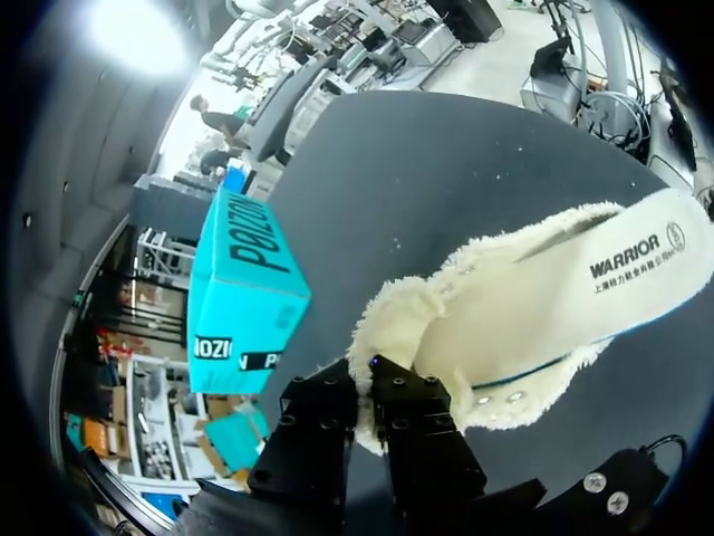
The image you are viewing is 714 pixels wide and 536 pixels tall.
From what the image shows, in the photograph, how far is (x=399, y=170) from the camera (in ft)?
0.928

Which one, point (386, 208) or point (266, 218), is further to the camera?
point (266, 218)

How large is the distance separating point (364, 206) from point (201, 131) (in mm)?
5283

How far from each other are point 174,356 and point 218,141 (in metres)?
4.159

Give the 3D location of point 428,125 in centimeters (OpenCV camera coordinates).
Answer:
(8.8, -20.3, 26.4)

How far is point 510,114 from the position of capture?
18.3 cm

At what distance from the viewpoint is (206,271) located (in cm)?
60.0

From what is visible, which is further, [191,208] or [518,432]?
[191,208]

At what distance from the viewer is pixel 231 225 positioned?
371mm

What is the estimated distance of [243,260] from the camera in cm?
30.9

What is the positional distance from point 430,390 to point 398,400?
1.4 centimetres

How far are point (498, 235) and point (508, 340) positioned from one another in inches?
3.60

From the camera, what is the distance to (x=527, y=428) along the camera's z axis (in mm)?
125

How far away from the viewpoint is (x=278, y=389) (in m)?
0.380

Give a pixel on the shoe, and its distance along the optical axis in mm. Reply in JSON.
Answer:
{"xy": [558, 303], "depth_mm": 128}

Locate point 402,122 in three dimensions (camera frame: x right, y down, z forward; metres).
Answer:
(0.058, -0.233, 0.301)

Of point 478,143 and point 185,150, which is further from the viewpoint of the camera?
point 185,150

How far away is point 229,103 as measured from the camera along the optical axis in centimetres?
260.3
